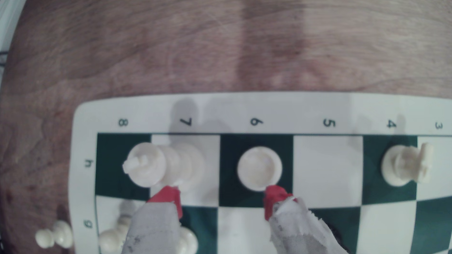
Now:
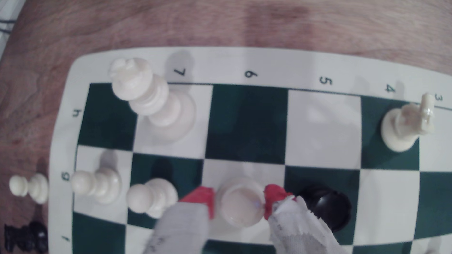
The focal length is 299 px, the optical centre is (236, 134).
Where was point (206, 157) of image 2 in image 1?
[220, 205]
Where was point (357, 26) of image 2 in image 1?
[360, 57]
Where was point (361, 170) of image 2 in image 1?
[362, 206]
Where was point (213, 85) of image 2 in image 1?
[220, 135]
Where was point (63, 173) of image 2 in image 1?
[86, 221]
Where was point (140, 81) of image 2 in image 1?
[155, 170]
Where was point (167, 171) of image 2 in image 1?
[185, 219]
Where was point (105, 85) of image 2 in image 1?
[114, 135]
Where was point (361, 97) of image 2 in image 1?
[364, 136]
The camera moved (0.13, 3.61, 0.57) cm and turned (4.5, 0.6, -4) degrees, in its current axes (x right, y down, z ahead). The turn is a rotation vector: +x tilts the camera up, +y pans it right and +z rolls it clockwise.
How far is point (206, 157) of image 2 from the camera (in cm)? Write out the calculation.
Same point in image 1: (220, 205)
Lens distortion: small
Corrected for the turn = (220, 205) rotated by (-4.5, -0.6, 4) degrees = (211, 229)
Shift in y = 229 - 157 = 72 px
Pixels from centre = 229 - 134 = 95 px
Depth = (focal length * move down - pixels from centre * move ahead) / shift = (299 * 3.61 - 95 * 0.57) / 72 = (1079.39 - 54.15) / 72 = 1025.24 / 72 = 14.2 cm
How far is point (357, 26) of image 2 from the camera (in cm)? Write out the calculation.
Same point in image 1: (360, 57)
Lens distortion: too large to triangulate
Depth by eye ≈ 14.8 cm
